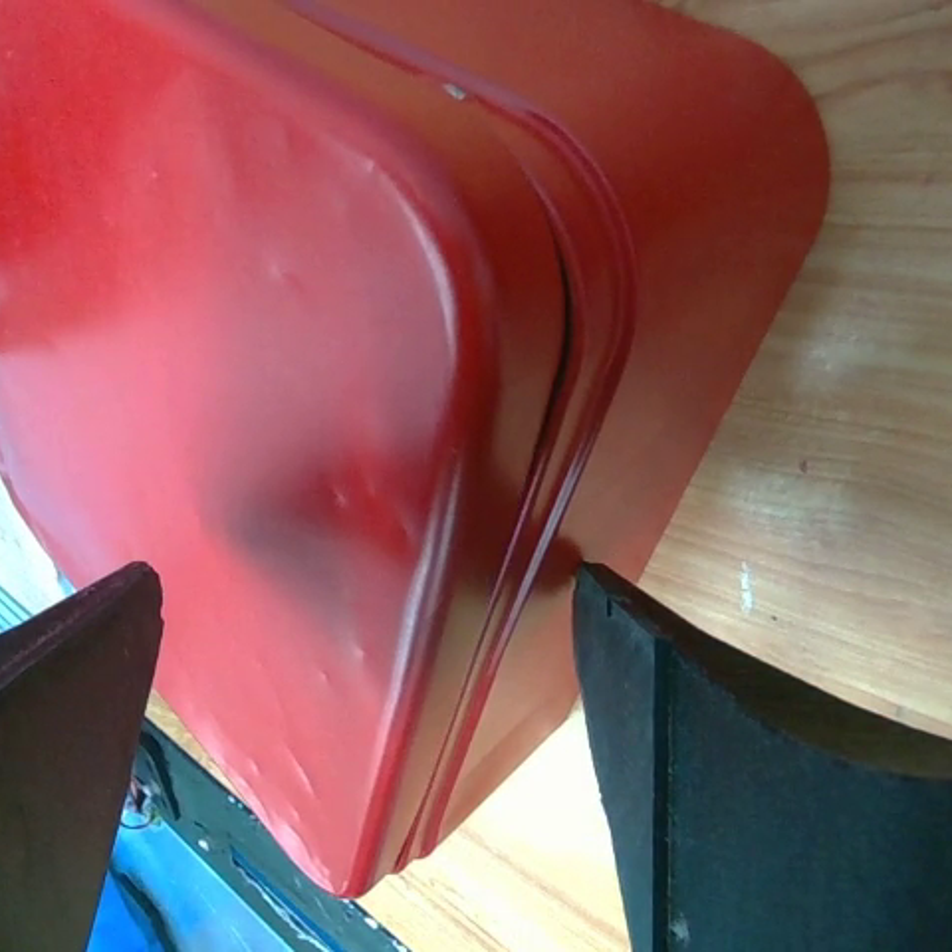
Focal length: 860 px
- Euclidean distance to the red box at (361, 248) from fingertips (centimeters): 7.3
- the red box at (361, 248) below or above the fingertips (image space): above
